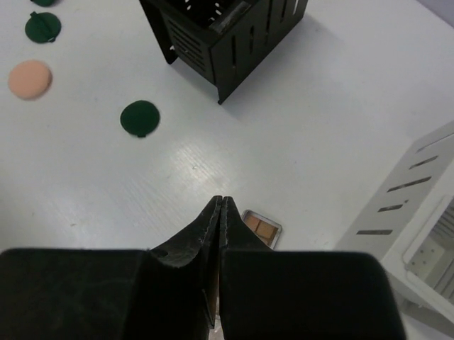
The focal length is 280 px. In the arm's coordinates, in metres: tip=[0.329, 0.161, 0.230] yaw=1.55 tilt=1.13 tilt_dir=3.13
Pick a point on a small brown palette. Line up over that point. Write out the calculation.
Small brown palette: at (261, 226)
Going straight down, the gripper lands at: (233, 225)
Gap right in the picture ≈ 0.034 m
Gap up in the picture ≈ -0.001 m
Picture right, in the arm's axes = (cos(yaw), sin(yaw)) = (cos(1.55), sin(1.55)) = (0.021, 1.000)
Picture up, in the arm's axes = (-sin(yaw), cos(yaw)) = (-1.000, 0.021)
Move = gap right * picture right + gap up * picture up = 0.034 * (0.021, 1.000) + (-0.001) * (-1.000, 0.021) = (0.002, 0.034) m
New position = tip + move = (0.329, 0.161) + (0.002, 0.034) = (0.331, 0.195) m
Distance to move = sqrt(0.002^2 + 0.034^2) = 0.034 m
Lined up already (within 0.02 m)? 0.034 >= 0.02, so no
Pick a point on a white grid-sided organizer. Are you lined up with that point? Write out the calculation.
White grid-sided organizer: at (418, 212)
Going straight down, the gripper lands at: (233, 225)
Gap right in the picture ≈ 0.155 m
Gap up in the picture ≈ 0.003 m
Picture right, in the arm's axes = (cos(yaw), sin(yaw)) = (cos(1.55), sin(1.55)) = (0.021, 1.000)
Picture up, in the arm's axes = (-sin(yaw), cos(yaw)) = (-1.000, 0.021)
Move = gap right * picture right + gap up * picture up = 0.155 * (0.021, 1.000) + 0.003 * (-1.000, 0.021) = (0.000, 0.155) m
New position = tip + move = (0.329, 0.161) + (0.000, 0.155) = (0.329, 0.316) m
Distance to move = sqrt(0.000^2 + 0.155^2) = 0.155 m
Lined up (within 0.02 m)? 0.155 >= 0.02, so no
